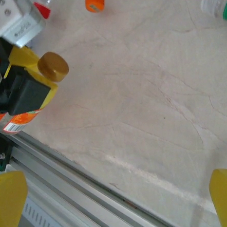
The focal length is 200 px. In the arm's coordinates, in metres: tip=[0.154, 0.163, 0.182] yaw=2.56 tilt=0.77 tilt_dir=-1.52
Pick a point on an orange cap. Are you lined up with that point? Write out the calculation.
Orange cap: pixel (95, 1)
Where the gripper would land, going straight down: (190, 149)
Gap right in the image ≈ -0.114 m
Gap up in the image ≈ 0.216 m
Image right, in the arm's axes = (cos(yaw), sin(yaw)) = (cos(2.56), sin(2.56)) = (-0.836, 0.549)
Image up, in the arm's axes = (-sin(yaw), cos(yaw)) = (-0.549, -0.836)
Move = gap right × image right + gap up × image up = -0.114 × (-0.836, 0.549) + 0.216 × (-0.549, -0.836) = (-0.023, -0.243) m
Target = tip + move = (0.154, 0.163) + (-0.023, -0.243) = (0.131, -0.080) m
Distance to move = √((-0.023)² + (-0.243)²) = 0.244 m
Lined up (within 0.02 m)? 0.244 ≥ 0.02, so no
